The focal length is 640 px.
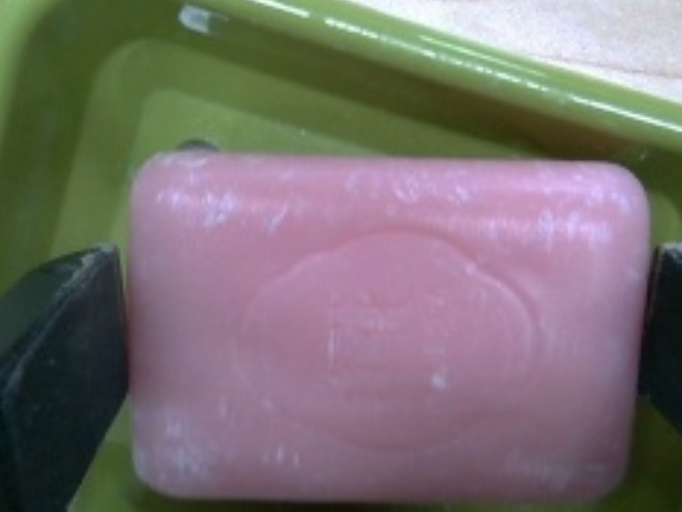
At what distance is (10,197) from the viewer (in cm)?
9.8

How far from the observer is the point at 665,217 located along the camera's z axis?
0.336 ft

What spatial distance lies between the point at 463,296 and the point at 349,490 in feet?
0.092

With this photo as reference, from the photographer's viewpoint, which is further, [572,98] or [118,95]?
[118,95]

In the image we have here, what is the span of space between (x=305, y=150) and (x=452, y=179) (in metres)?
0.048

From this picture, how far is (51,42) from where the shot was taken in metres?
0.094

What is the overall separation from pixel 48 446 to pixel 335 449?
0.032 meters

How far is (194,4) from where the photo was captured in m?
0.087

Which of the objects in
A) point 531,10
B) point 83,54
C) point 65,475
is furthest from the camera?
point 531,10

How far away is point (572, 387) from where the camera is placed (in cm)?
7.7

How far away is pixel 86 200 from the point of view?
11.4cm

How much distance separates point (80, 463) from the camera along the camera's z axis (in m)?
0.074

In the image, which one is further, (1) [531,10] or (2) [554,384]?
(1) [531,10]

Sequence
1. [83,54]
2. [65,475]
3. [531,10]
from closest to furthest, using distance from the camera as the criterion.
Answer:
[65,475] → [83,54] → [531,10]

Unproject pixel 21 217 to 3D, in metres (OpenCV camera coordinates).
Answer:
(-0.051, -0.006, 0.102)

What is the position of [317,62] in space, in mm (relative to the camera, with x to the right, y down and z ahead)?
(-4, -30, 99)

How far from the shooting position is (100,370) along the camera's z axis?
79 millimetres

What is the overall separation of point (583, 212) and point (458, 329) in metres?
0.020

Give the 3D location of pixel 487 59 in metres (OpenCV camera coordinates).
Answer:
(0.020, -0.026, 0.086)

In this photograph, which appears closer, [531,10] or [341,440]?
[341,440]

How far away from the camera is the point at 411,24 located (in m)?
0.086

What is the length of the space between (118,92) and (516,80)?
70mm
